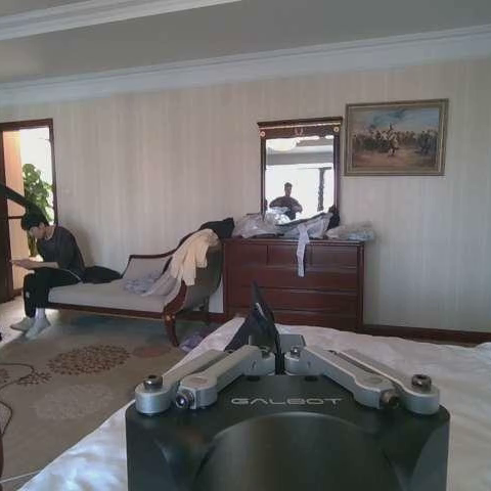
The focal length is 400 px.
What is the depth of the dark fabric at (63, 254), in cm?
389.4
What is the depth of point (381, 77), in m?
3.361
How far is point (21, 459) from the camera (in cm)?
185.5
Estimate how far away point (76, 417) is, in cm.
222.4
